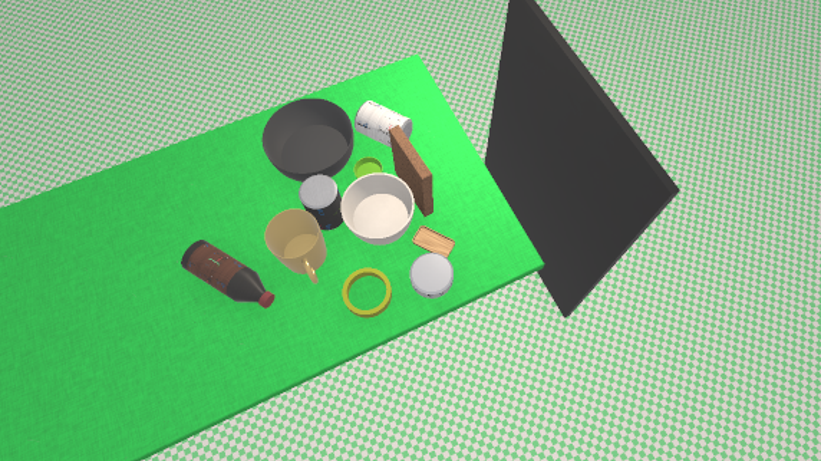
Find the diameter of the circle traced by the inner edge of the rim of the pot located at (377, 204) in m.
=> 0.138
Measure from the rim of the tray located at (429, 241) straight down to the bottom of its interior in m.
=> 0.008
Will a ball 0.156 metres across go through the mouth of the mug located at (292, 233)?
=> No.
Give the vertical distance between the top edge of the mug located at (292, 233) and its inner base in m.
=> 0.102
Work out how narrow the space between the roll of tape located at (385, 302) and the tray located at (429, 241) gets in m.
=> 0.091
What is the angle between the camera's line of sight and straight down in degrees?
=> 24
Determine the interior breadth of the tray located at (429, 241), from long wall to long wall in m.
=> 0.040
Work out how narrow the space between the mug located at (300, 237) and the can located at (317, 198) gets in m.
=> 0.009
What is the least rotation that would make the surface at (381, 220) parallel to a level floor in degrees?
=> 0
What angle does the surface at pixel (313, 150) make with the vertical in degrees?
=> 90
